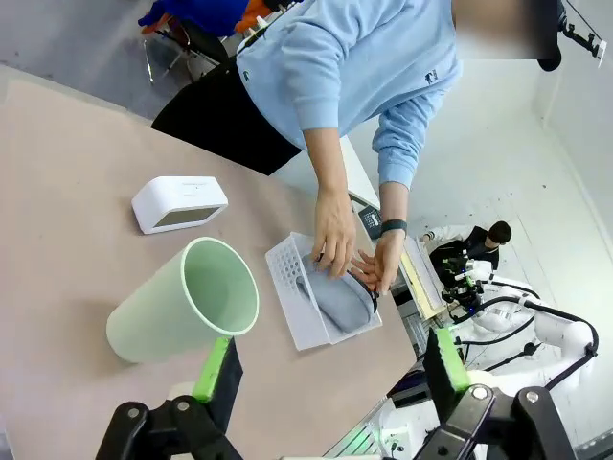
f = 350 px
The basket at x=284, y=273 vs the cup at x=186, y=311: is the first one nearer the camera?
No
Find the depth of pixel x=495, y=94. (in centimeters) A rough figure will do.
257 centimeters
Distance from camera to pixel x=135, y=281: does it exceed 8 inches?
Yes
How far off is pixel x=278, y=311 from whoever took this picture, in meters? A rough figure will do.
0.60 meters
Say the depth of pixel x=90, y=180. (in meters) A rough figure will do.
0.38 meters
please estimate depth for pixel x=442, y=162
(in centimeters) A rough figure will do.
317 centimeters
